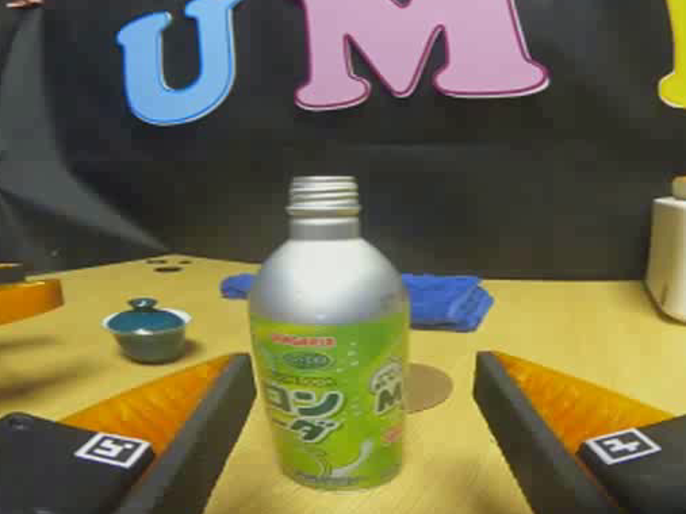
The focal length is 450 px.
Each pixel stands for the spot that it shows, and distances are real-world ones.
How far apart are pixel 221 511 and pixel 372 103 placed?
59.9 cm

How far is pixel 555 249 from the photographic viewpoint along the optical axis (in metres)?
0.592

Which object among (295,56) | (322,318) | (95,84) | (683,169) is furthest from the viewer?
(95,84)

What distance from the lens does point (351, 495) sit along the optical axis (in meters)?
0.210

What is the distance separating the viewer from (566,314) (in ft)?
1.550

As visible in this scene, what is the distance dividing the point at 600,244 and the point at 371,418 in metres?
0.531

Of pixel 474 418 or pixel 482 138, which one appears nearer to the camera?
pixel 474 418

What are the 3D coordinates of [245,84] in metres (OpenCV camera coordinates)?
(-0.169, -0.325, 0.657)

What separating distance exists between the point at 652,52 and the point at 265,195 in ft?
2.210

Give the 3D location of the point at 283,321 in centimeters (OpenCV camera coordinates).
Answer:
(-2.5, 3.1, 17.8)

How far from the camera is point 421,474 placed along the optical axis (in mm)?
228

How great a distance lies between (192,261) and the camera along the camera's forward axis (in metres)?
0.854

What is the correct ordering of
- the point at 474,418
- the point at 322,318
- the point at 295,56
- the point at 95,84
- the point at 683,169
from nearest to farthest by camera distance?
the point at 322,318 < the point at 474,418 < the point at 683,169 < the point at 295,56 < the point at 95,84

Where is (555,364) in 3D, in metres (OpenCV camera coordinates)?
(0.191, 0.118, 0.350)

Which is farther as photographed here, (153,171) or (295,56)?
(153,171)

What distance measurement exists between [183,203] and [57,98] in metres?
0.511

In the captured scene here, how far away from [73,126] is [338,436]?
1.013 metres

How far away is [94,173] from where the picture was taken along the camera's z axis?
86.2cm

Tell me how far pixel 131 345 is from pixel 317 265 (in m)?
0.270

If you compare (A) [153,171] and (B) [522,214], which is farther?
(A) [153,171]

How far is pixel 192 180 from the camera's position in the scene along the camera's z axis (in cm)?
77.1

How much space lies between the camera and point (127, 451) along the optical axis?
0.086m

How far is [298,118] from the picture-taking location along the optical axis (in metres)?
0.652
